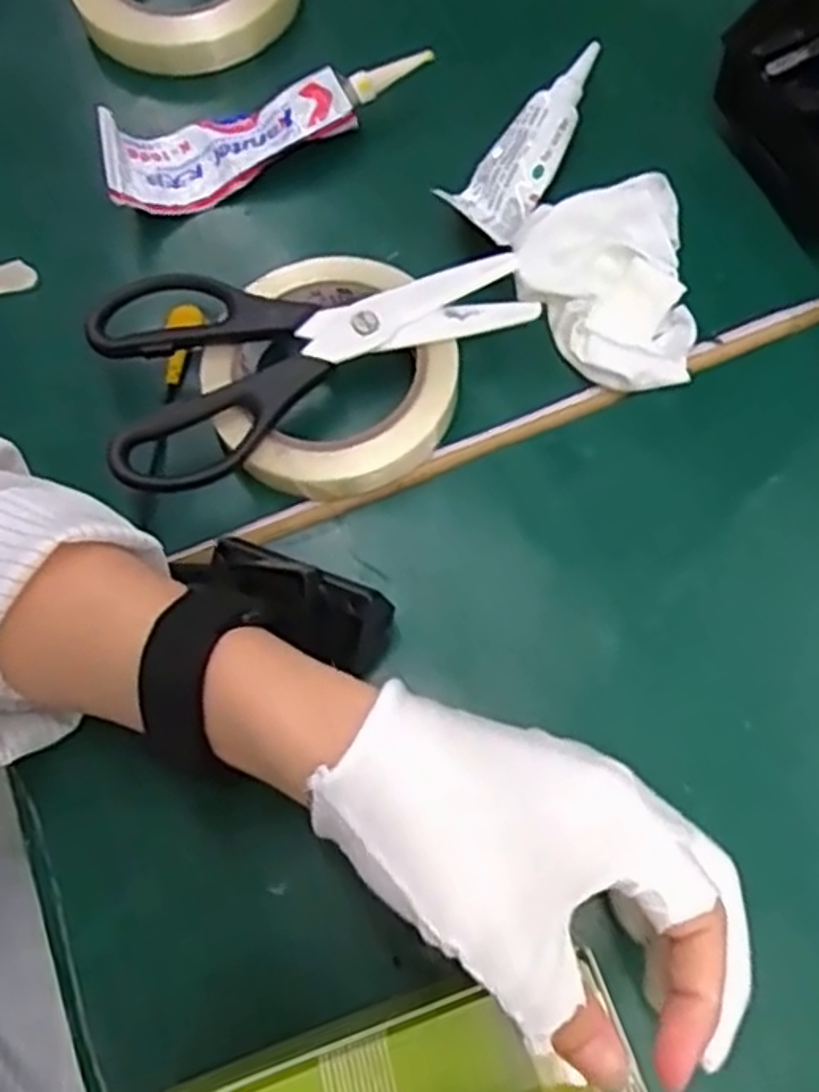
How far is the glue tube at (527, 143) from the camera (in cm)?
46.0
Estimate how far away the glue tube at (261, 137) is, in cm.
46.6
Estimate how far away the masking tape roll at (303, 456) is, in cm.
40.8
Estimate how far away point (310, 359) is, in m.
0.395
